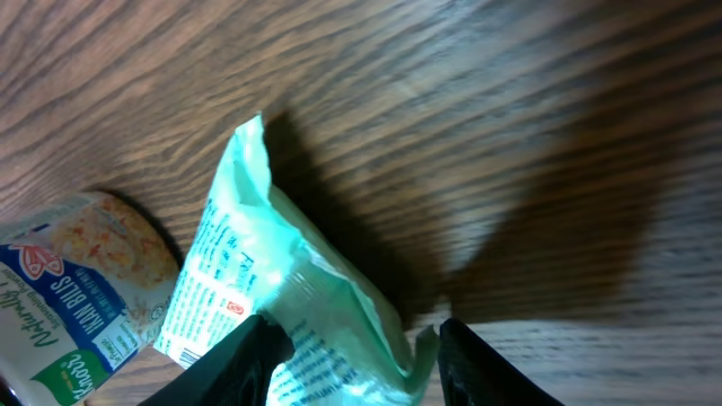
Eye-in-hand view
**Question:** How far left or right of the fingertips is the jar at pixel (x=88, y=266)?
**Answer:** left: 9 cm

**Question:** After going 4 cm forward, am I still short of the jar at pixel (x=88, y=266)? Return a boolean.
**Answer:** false

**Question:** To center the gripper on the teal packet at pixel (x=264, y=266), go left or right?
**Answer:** left

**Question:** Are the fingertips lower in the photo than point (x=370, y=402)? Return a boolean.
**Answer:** false

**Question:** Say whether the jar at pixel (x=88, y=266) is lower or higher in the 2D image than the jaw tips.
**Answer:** higher

